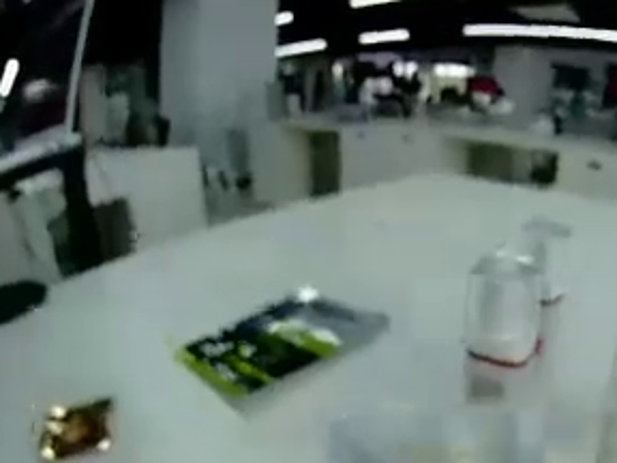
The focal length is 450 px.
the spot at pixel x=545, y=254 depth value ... 23 centimeters
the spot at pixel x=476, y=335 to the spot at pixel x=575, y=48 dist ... 502 centimeters
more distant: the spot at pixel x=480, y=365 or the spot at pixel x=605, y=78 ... The spot at pixel x=605, y=78
